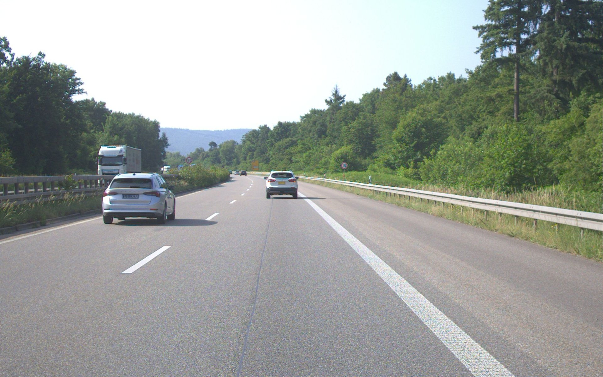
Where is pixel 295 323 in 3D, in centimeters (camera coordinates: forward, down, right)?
(1103, 141, -4)

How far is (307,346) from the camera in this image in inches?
373

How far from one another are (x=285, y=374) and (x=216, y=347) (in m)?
1.46

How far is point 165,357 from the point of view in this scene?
29.5 ft

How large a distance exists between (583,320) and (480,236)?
48.8 ft

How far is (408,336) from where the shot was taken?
33.4ft

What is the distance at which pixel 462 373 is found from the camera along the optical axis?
8345 mm

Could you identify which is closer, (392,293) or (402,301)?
(402,301)

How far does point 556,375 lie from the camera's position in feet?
27.3

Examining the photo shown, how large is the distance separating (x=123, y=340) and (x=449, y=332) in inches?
124

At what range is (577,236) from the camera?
67.0 feet

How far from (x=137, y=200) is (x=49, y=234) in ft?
10.1

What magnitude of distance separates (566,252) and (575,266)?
3.31 m

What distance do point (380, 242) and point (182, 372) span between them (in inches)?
627

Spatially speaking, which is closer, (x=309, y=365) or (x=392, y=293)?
(x=309, y=365)

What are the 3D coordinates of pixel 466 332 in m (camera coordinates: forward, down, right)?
(10.47, 1.43, 1.62)

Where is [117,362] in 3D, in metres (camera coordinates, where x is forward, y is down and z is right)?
(8.79, 1.44, -1.49)

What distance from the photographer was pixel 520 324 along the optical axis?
11084 millimetres

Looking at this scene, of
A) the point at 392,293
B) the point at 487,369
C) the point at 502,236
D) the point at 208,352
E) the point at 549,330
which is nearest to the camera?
the point at 487,369

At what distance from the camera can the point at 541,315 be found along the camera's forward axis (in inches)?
462

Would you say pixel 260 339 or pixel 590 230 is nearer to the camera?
pixel 260 339

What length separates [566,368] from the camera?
8614 mm

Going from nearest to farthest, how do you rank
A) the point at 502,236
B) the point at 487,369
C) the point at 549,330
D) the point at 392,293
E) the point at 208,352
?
the point at 487,369 < the point at 208,352 < the point at 549,330 < the point at 392,293 < the point at 502,236
